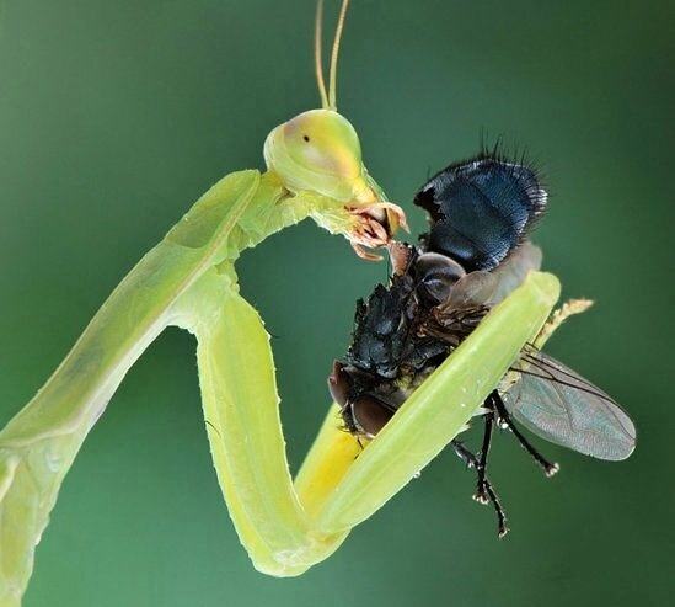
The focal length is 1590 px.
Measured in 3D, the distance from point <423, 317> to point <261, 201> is 7 mm.
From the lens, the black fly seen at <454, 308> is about 50 mm away.
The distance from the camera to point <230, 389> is 52 mm.
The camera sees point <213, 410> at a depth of 52 mm.
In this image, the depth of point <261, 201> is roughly 53 mm.
